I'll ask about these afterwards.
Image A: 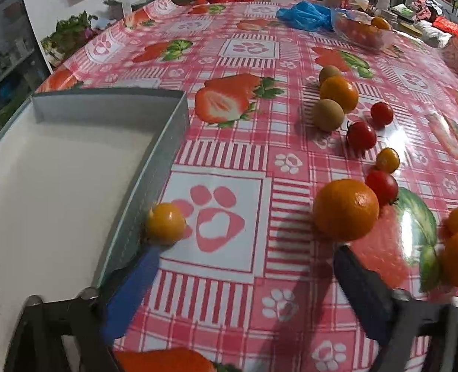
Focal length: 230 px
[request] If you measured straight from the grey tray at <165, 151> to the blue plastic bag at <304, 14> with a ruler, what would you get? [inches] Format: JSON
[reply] {"estimate_in": 15}
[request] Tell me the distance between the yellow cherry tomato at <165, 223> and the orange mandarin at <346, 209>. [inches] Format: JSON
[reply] {"estimate_in": 4}
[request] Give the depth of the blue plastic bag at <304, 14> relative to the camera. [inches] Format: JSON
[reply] {"estimate_in": 12}
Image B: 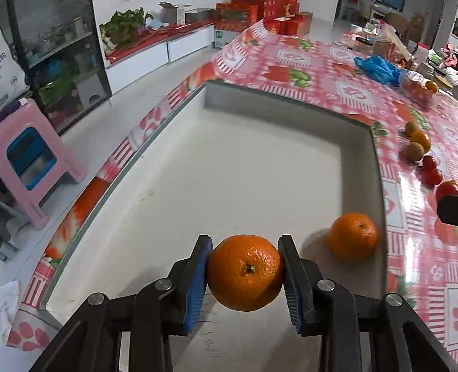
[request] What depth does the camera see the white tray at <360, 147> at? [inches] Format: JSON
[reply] {"estimate_in": 9}
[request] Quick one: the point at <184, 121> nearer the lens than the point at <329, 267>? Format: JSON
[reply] {"estimate": false}
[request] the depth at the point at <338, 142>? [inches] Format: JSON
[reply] {"estimate_in": 10}
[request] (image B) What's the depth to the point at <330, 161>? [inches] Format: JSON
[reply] {"estimate_in": 9}
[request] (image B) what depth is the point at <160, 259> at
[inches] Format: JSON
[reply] {"estimate_in": 6}
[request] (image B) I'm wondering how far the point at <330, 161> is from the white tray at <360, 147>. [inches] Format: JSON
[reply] {"estimate_in": 2}
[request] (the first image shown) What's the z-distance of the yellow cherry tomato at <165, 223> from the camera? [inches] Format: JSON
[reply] {"estimate_in": 5}
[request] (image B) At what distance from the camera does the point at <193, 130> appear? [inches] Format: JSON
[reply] {"estimate_in": 10}
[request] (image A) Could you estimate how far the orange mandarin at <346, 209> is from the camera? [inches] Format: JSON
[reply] {"estimate_in": 4}
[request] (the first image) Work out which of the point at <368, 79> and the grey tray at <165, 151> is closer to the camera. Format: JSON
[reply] {"estimate": "grey tray at <165, 151>"}
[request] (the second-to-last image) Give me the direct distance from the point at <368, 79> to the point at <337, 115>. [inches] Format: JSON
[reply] {"estimate_in": 5}
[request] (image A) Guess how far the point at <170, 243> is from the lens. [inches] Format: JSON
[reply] {"estimate_in": 5}
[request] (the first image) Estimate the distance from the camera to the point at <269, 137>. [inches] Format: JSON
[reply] {"estimate_in": 7}
